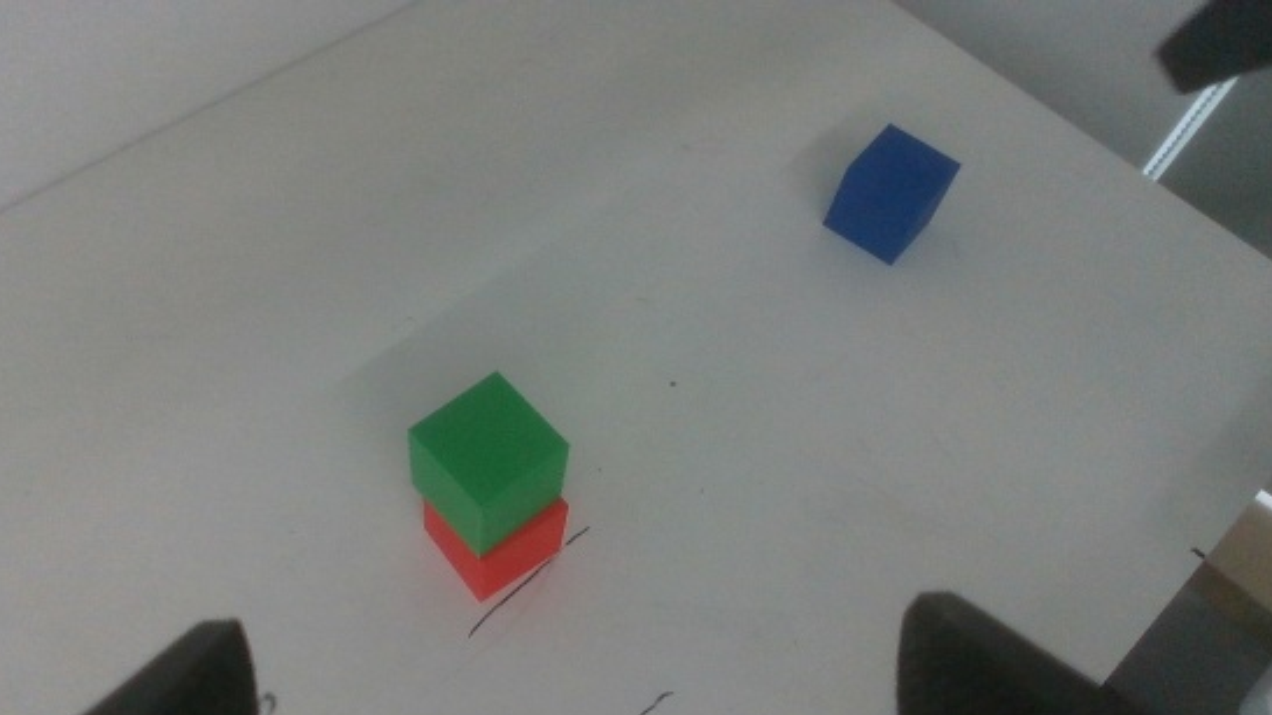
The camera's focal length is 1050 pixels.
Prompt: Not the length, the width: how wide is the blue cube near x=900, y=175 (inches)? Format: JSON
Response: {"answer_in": 2.2}

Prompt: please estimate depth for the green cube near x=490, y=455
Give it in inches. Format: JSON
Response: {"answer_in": 16.7}

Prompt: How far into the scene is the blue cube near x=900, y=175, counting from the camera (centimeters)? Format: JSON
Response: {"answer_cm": 61.5}

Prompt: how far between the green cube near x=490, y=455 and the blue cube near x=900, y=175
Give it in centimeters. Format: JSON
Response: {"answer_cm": 33.5}

